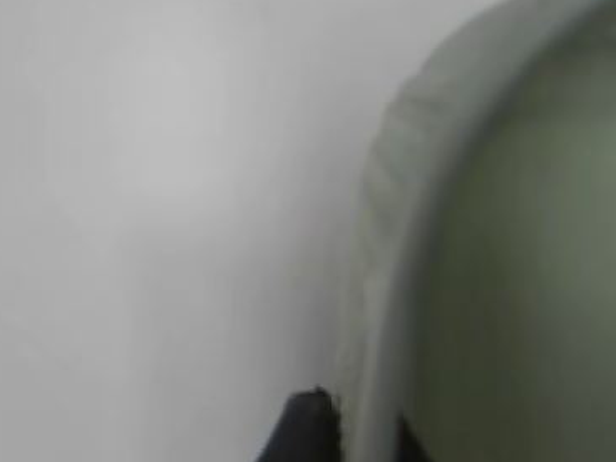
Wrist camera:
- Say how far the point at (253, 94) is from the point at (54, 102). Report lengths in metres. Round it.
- About 0.06 m, straight-line.
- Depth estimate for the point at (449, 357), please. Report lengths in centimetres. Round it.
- Around 18 cm.
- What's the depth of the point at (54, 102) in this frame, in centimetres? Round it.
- Roughly 25 cm.
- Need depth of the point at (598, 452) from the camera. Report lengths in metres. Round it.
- Maybe 0.19 m.
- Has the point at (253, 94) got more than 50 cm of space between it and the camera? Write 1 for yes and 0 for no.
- 0
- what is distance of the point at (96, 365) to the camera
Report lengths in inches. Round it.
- Around 10 in.
